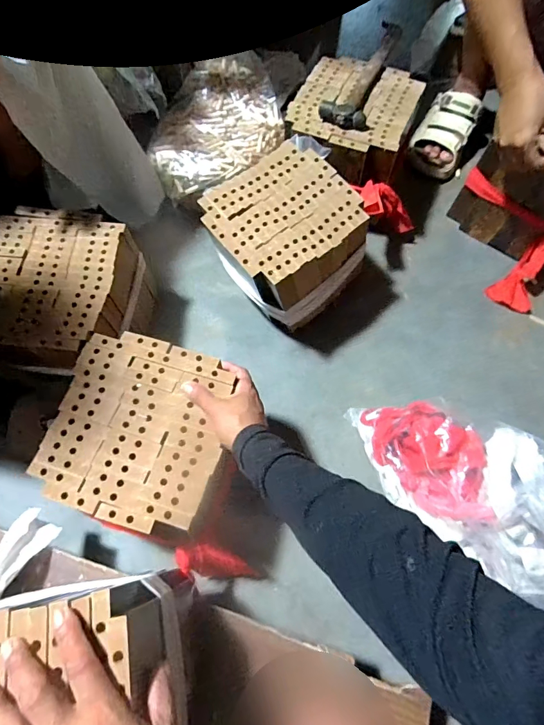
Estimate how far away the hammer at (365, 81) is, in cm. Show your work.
Opposite edges: (383, 21), (344, 130)
True size parallel to the image plane: about 19.9 cm
Apparent size = sqrt((383 - 344)^2 + (130 - 21)^2) = 116 px
Focal length: about 400 px
Distance from the camera = focal length * true size / apparent size = 400 * 19.9 / 116 = 68.6 cm
